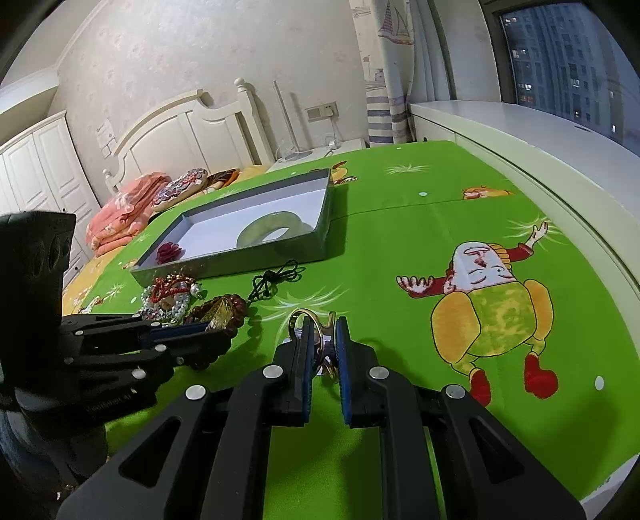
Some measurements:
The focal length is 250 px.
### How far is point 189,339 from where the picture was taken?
About 0.132 meters from the camera.

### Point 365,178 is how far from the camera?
0.354 meters or so.

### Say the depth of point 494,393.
Its depth is about 0.096 meters.

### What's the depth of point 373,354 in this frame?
Roughly 0.094 meters from the viewpoint.

